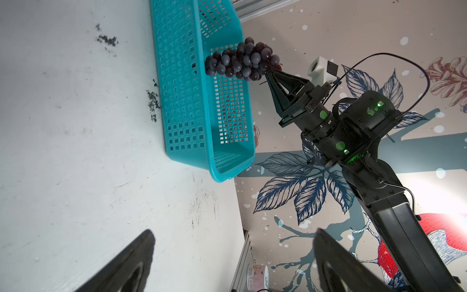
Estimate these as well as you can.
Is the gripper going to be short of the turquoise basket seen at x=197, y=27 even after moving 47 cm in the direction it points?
No.
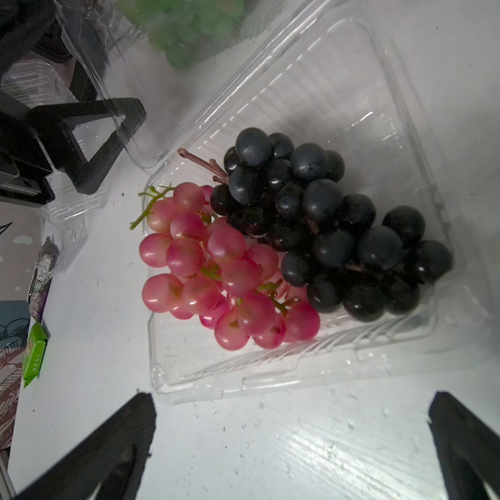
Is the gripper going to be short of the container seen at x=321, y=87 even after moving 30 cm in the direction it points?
No.
